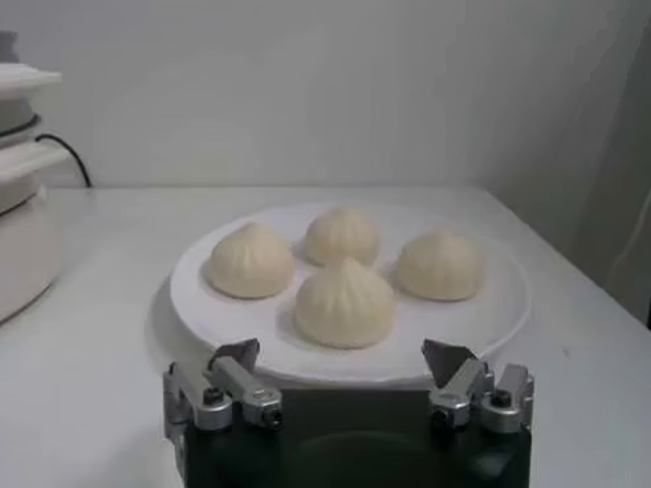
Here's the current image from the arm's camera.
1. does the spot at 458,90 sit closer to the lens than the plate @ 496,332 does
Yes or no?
no
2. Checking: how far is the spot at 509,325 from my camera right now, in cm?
~32.1 cm
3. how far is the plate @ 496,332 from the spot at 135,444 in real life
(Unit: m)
~0.255 m
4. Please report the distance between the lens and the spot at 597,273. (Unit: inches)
~30.9 in
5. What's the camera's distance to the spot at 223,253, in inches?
~14.7 in
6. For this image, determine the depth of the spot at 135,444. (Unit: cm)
~25.6 cm
